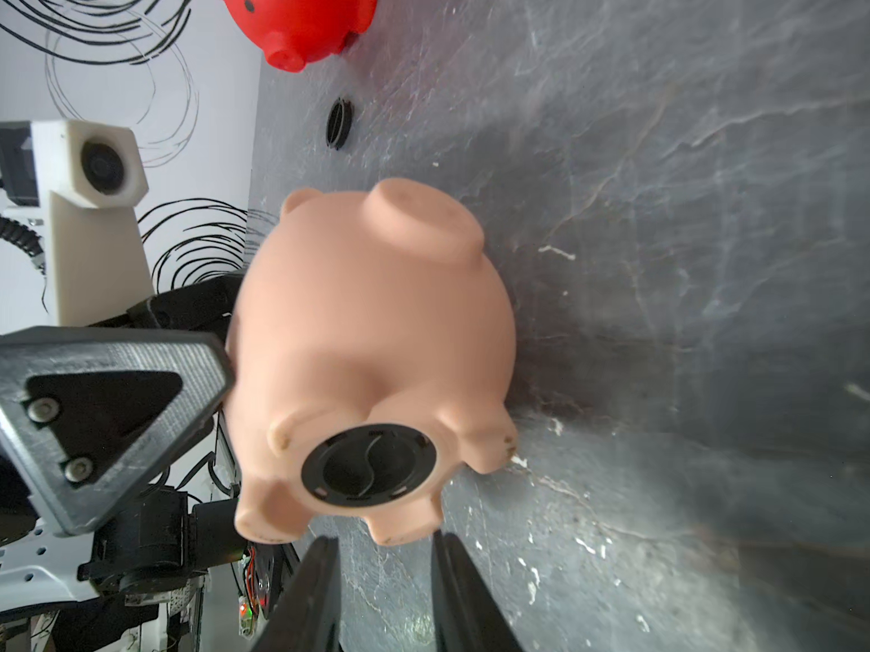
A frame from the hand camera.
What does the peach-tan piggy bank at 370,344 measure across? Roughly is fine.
About 85 mm.
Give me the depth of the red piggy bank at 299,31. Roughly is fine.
The camera is 258 mm from the red piggy bank at 299,31.
